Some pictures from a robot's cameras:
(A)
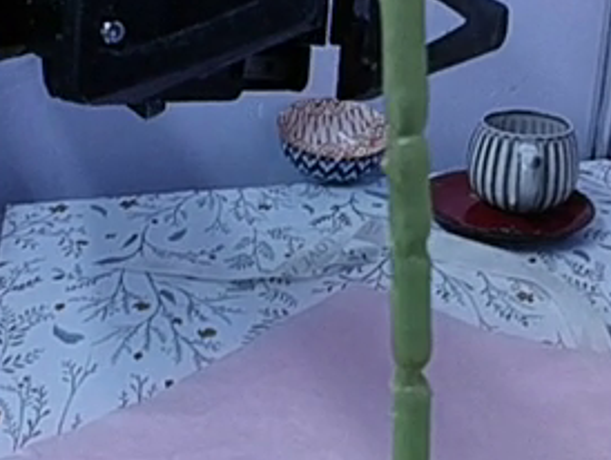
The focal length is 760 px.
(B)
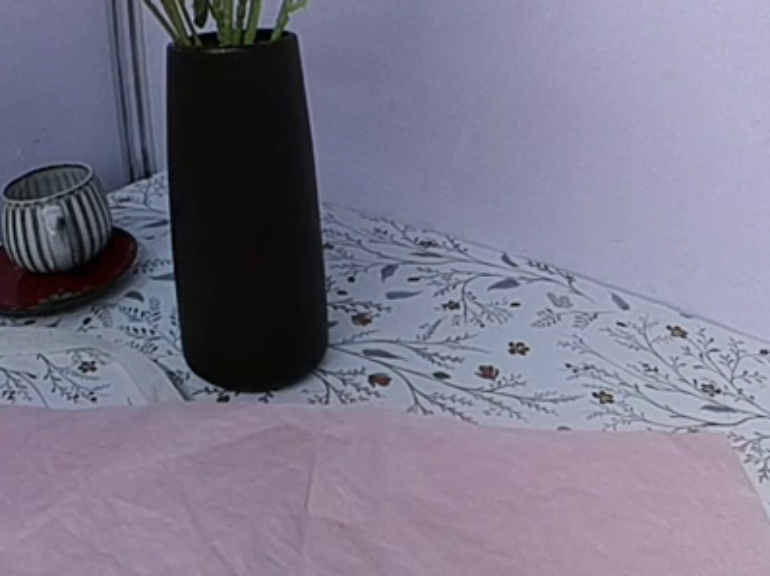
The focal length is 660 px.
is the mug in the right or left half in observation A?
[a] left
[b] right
b
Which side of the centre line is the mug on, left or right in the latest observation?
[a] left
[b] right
a
